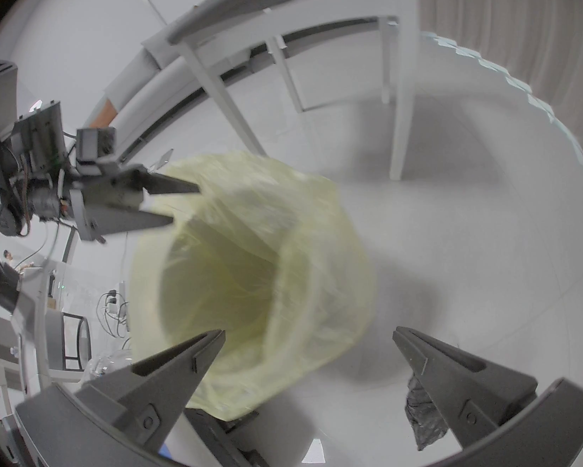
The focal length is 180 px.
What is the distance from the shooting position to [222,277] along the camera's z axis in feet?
0.952

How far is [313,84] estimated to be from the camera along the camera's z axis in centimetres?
74.4

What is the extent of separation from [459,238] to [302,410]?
49.0 centimetres

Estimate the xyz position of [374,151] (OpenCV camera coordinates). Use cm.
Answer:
(22.9, -23.4, 46.1)

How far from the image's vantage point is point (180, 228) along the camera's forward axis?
0.240 metres

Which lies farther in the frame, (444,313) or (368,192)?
(368,192)

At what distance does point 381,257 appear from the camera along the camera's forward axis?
350 millimetres

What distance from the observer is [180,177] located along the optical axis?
21.0 cm

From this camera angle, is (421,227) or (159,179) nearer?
(159,179)

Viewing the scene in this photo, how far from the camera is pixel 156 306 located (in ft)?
0.637

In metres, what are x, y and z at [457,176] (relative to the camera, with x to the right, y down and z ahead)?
(0.413, -0.149, 0.342)

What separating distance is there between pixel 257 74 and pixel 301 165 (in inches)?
45.81

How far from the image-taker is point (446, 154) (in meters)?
0.374

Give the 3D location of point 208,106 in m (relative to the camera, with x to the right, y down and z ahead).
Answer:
(-0.626, -0.939, 1.150)

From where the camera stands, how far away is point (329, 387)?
284 mm

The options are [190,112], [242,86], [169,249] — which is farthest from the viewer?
[190,112]

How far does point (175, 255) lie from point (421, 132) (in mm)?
671

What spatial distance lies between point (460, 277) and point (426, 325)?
0.119 m

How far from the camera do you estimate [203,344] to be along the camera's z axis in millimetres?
66

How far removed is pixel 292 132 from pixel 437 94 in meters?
0.591

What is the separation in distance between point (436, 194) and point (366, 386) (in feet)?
1.446

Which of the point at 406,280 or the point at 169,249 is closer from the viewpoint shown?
the point at 169,249

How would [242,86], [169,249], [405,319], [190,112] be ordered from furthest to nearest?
[190,112]
[242,86]
[405,319]
[169,249]
